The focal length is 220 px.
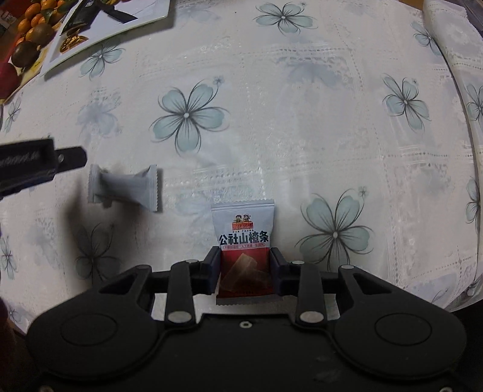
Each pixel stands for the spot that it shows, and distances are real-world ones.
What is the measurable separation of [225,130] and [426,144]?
0.740 ft

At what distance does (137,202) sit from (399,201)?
10.15 inches

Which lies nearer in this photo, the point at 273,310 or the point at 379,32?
the point at 273,310

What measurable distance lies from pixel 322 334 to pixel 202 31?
0.30 metres

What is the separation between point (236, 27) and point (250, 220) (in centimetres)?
22.9

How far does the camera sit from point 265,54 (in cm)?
20.8

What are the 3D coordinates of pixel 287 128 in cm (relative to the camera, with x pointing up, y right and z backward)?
(6.5, 3.7, -20.0)

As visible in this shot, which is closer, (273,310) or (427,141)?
(273,310)

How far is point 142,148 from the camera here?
0.20 meters

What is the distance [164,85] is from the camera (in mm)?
209

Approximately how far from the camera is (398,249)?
7.06 inches

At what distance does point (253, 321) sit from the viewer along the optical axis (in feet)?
0.18

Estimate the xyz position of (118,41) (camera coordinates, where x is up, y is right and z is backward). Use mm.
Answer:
(220, -179, -218)

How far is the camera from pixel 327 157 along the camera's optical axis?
0.20m

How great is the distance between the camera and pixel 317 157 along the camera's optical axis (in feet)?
0.65

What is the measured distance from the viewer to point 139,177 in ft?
0.62

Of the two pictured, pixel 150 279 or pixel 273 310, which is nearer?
pixel 150 279
